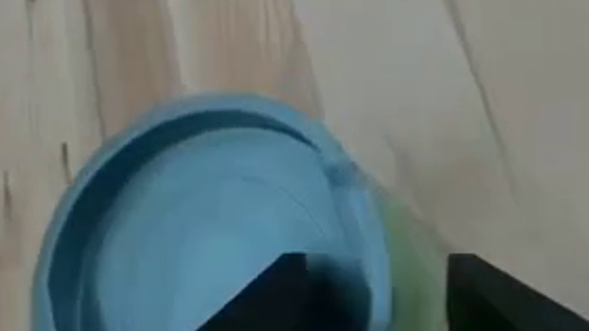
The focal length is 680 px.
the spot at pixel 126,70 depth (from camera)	23 cm
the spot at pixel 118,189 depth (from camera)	13 cm
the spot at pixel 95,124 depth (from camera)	23 cm
